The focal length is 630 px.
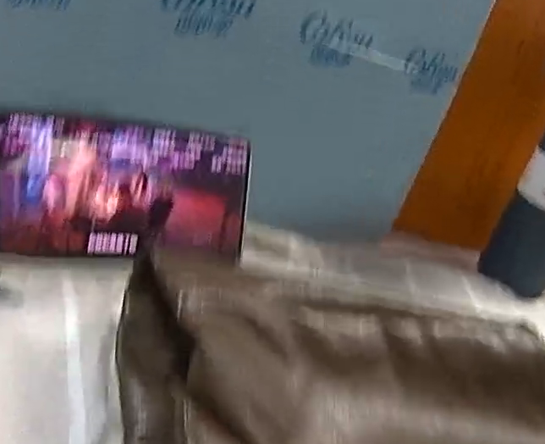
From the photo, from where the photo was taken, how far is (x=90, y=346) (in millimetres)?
240

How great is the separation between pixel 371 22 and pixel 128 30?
15.3cm

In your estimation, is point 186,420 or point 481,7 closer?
point 186,420

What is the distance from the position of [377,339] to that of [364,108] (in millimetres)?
197

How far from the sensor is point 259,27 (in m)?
0.341

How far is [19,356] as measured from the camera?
0.218m

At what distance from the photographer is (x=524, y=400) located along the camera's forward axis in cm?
26.9

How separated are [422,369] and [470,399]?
0.028 meters

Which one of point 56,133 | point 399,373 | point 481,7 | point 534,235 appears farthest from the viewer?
point 534,235

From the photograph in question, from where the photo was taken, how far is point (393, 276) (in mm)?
426

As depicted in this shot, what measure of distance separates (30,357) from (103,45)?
0.160m

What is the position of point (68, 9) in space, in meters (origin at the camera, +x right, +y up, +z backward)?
(-0.097, 0.105, -0.283)

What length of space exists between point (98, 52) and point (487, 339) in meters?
0.232

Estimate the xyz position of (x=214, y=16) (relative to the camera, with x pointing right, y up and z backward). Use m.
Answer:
(-0.031, 0.110, -0.324)

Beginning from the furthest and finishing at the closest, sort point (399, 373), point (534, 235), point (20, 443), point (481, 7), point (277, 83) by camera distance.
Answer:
point (534, 235), point (481, 7), point (277, 83), point (399, 373), point (20, 443)

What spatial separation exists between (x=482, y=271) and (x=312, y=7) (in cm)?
28.2

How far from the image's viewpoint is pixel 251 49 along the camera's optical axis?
0.346m

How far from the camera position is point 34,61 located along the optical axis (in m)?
0.285

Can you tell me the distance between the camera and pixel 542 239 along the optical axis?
0.486 meters

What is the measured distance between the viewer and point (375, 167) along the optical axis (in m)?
0.442

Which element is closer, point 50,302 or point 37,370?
point 37,370

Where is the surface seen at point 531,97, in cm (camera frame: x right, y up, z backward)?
(21.8, 11.4, -50.7)

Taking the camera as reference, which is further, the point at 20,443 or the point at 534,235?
the point at 534,235
